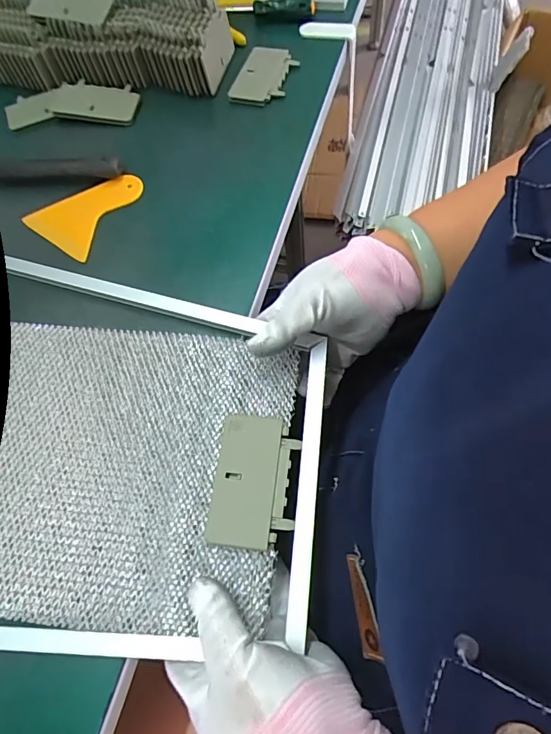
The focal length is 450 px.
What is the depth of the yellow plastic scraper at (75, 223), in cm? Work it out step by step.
Endpoints: (131, 174), (64, 254)
Physical size ≈ 9.7 cm
Apparent size = √((131 - 64)² + (254 - 174)²) = 104 px
Depth = focal length · physical size / apparent size = 450 · 9.7 / 104 = 42.0 cm
